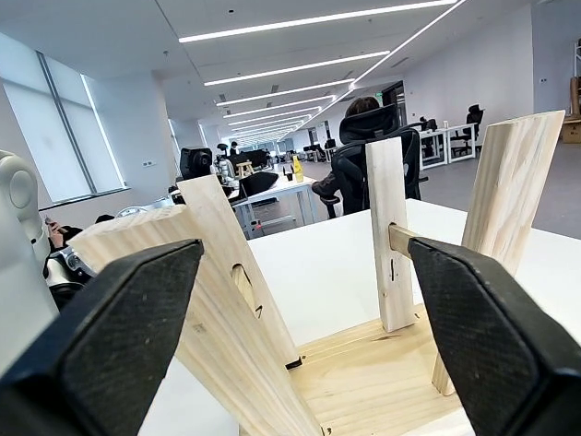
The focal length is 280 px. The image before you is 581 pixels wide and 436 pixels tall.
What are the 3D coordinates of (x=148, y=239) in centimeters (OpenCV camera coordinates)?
(-5.5, 0.8, 11.0)

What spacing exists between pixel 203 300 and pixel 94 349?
0.252 feet

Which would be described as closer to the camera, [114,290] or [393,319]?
[114,290]

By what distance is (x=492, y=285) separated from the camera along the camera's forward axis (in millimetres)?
59

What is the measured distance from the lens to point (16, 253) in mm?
223

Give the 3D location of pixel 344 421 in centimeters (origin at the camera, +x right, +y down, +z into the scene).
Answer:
(4.3, 16.2, 21.5)

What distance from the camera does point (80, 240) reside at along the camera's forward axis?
0.351ft

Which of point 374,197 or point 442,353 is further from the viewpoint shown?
point 374,197

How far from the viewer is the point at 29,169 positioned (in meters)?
0.288

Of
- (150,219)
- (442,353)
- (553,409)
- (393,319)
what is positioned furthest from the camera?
(393,319)

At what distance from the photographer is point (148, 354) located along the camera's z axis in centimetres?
7.0

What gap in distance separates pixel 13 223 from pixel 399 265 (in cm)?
32.9

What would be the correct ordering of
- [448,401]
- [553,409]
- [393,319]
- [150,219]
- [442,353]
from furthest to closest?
[393,319], [448,401], [150,219], [442,353], [553,409]

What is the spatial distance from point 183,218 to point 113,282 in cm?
5.1

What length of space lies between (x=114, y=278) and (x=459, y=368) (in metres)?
0.086

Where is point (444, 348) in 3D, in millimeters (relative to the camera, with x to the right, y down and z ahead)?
(43, 36, 75)

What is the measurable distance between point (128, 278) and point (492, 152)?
154mm

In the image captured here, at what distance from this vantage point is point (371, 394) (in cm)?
23.2

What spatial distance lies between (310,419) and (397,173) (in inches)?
7.84

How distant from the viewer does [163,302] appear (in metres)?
0.077

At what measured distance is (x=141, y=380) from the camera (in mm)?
68

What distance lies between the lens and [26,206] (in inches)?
10.96
